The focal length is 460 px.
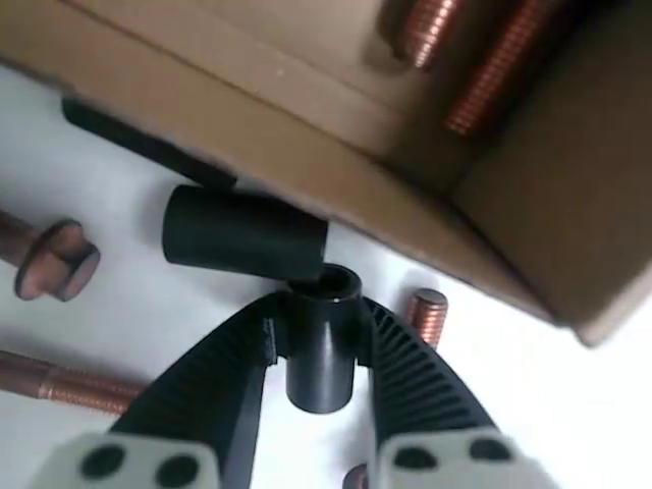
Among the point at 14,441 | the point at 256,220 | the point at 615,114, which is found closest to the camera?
the point at 615,114

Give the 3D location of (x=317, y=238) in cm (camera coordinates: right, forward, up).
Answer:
(-0.3, 8.6, 0.1)

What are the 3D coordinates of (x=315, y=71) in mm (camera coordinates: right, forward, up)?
(-4, 86, 32)

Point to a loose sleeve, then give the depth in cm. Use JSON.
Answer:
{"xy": [246, 234], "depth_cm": 8.5}

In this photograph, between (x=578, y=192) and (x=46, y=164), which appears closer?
(x=578, y=192)

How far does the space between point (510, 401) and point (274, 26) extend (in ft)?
0.35

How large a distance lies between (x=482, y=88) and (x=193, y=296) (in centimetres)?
7.7

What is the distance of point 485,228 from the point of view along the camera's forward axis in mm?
80

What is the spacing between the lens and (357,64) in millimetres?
85

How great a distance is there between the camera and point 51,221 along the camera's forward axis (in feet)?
0.33

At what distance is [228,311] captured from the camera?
0.11 m

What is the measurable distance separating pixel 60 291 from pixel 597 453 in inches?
5.61

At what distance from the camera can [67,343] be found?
11.6 centimetres

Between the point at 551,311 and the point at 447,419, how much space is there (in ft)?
0.12

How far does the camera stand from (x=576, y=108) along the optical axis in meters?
0.07

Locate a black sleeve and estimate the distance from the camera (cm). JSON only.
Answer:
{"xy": [324, 351], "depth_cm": 10.1}

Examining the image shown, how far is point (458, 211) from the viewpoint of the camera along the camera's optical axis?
0.09 meters

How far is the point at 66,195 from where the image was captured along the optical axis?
3.87 inches

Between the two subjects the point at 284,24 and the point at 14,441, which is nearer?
the point at 284,24
